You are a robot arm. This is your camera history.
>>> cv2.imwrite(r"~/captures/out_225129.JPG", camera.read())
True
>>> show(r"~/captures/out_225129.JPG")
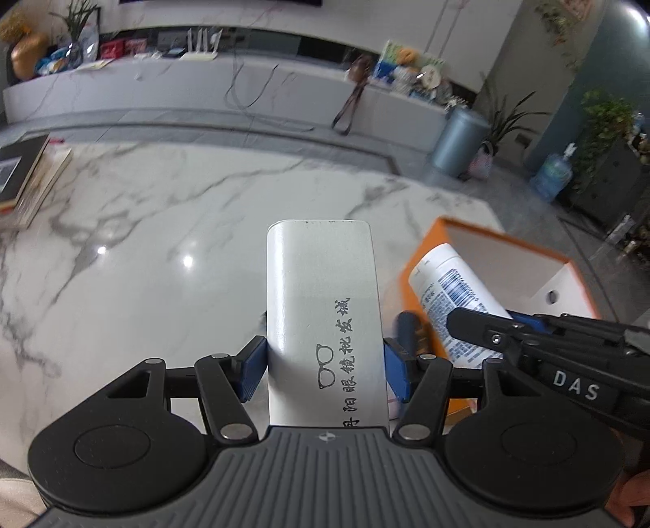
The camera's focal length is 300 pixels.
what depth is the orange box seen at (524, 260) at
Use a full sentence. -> From the lens, the orange box seen at (524, 260) is about 396 mm away.
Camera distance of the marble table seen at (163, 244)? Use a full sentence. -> As far as I can tell, the marble table seen at (163, 244) is 353 mm from the camera.
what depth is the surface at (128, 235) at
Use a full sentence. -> The distance from the camera to the surface at (128, 235) is 346 mm.
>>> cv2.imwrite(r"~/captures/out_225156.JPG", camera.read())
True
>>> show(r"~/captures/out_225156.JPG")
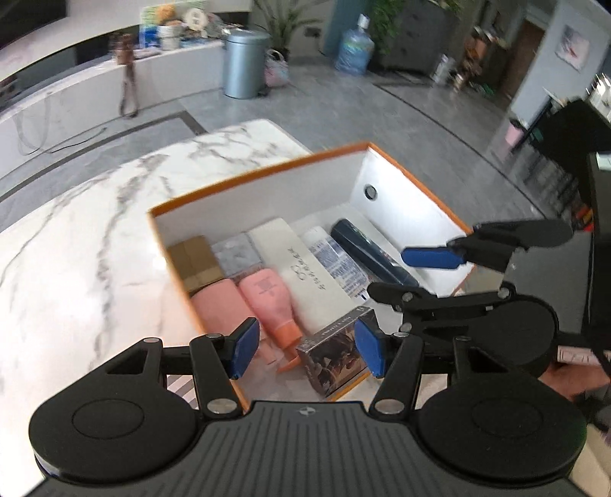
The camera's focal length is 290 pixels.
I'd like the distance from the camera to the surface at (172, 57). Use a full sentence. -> From the viewpoint of this photo, the surface at (172, 57) is 1144 mm away.
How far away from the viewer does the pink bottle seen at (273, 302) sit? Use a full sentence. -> From where the picture was taken, the pink bottle seen at (273, 302) is about 278 mm away.
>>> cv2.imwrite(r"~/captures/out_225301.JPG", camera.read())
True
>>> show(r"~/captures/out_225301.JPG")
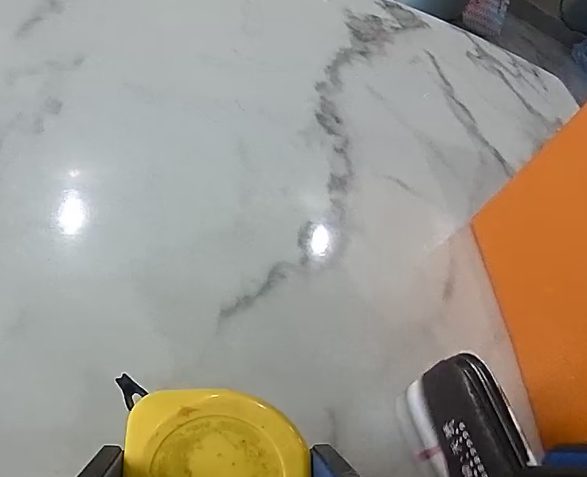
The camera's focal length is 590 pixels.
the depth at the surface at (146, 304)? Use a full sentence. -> Along the camera's viewing axis, the surface at (146, 304) is 215 mm out.
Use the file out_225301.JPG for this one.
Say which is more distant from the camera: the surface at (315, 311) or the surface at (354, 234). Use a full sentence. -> Out of the surface at (315, 311) and the surface at (354, 234), the one further from the camera is the surface at (354, 234).
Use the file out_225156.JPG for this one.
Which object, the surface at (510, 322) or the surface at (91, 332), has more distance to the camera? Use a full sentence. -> Comparing the surface at (510, 322) with the surface at (91, 332), the object at greater depth is the surface at (91, 332).
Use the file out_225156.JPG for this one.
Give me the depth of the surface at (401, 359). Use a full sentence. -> The depth of the surface at (401, 359) is 83 mm.
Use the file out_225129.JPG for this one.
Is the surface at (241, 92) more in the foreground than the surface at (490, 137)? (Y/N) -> Y
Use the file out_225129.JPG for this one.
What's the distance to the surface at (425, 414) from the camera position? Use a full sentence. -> The surface at (425, 414) has a depth from the camera of 67 mm.
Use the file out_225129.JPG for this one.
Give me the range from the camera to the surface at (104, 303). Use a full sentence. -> The range from the camera to the surface at (104, 303) is 280 mm.
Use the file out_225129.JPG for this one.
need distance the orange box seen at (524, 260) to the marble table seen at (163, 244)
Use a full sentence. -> The orange box seen at (524, 260) and the marble table seen at (163, 244) sit about 517 mm from each other.
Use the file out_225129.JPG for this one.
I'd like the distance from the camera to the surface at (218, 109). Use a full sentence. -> Measured from the camera, the surface at (218, 109) is 1454 mm away.
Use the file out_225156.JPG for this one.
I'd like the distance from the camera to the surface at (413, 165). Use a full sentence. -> The distance from the camera to the surface at (413, 165) is 1336 mm.
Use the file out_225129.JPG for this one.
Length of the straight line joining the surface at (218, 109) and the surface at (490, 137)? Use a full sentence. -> The straight-line distance between the surface at (218, 109) and the surface at (490, 137) is 1744 mm.
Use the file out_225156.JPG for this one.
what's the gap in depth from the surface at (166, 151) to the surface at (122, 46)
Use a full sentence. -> From the viewpoint, the surface at (122, 46) is farther than the surface at (166, 151) by approximately 478 mm.
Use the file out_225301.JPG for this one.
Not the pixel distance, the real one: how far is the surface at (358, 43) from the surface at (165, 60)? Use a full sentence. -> Measured point to point, the surface at (358, 43) and the surface at (165, 60) are 175 mm apart.
